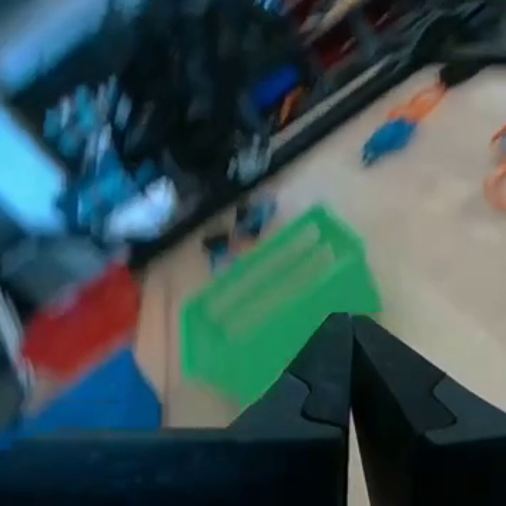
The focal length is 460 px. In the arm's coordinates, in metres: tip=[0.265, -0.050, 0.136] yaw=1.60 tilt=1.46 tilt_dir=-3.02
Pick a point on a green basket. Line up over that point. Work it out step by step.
Green basket: at (302, 297)
Spot straight below the gripper: below the image
Gap right in the image ≈ -0.073 m
Gap up in the image ≈ 0.164 m
Image right, in the arm's axes = (cos(yaw), sin(yaw)) = (cos(1.60), sin(1.60)) = (-0.029, 1.000)
Image up, in the arm's axes = (-sin(yaw), cos(yaw)) = (-1.000, -0.029)
Move = gap right · image right + gap up · image up = -0.073 · (-0.029, 1.000) + 0.164 · (-1.000, -0.029) = (-0.162, -0.078) m
Goal = tip + move = (0.265, -0.050) + (-0.162, -0.078) = (0.103, -0.128) m
Distance to move = √((-0.162)² + (-0.078)²) = 0.180 m
Already lined up (within 0.02 m)? 0.180 ≥ 0.02, so no
